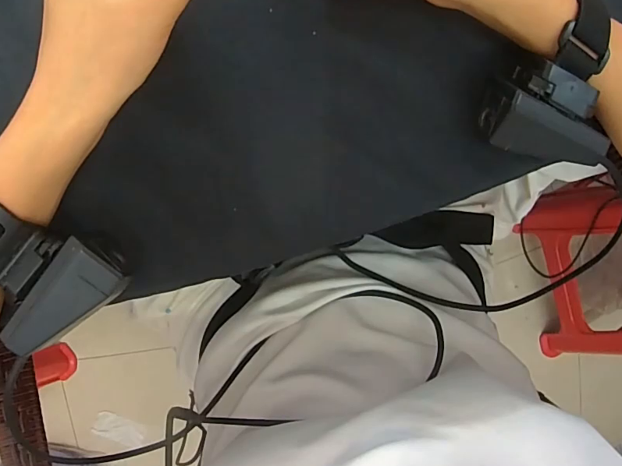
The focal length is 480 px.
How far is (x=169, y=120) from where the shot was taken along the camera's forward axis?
0.225 metres

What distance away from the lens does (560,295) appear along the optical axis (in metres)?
0.884

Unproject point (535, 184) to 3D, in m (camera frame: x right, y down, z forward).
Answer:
(0.426, -0.071, 0.820)

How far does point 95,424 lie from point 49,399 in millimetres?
126

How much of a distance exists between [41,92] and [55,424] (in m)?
1.054

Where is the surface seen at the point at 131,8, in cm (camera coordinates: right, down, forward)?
(-6.3, -8.3, 15.2)

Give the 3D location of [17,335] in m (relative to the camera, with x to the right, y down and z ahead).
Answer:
(-0.130, 0.052, 0.187)

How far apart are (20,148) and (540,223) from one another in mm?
954

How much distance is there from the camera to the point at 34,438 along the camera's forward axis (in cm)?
28.7

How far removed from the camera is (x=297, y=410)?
0.330 m

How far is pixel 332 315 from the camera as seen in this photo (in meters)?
0.378

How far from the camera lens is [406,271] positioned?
0.405 m

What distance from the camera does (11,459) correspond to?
0.904 feet

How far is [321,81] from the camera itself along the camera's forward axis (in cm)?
23.0

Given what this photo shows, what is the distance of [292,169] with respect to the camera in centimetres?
22.8

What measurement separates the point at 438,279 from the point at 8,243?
34.0 centimetres
